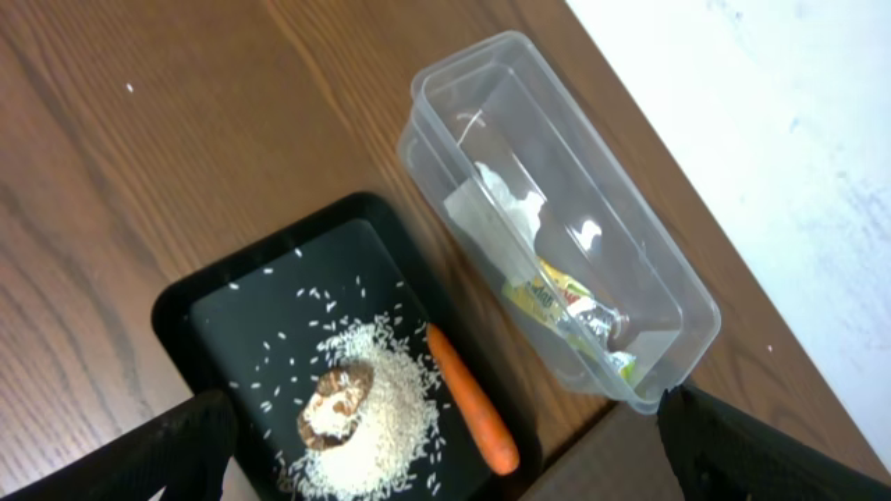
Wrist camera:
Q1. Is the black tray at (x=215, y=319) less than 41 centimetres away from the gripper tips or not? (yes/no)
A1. yes

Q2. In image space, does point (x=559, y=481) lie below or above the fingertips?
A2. below

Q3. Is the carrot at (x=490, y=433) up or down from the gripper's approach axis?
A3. down

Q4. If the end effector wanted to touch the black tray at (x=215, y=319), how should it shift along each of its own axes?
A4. 17.6 centimetres left, then 12.3 centimetres down, then 21.1 centimetres forward

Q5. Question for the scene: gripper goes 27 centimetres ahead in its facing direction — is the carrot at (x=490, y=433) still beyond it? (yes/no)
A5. no

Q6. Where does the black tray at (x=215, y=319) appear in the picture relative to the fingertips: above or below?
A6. above

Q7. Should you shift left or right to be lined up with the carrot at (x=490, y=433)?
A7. right

